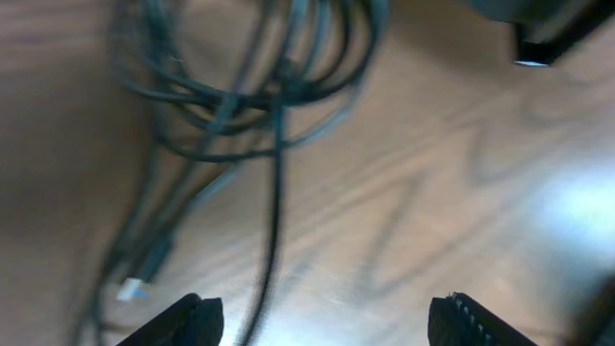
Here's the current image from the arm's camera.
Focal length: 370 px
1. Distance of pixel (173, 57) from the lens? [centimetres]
25.2
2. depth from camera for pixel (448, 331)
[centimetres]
8.4
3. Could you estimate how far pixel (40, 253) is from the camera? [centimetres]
20.6
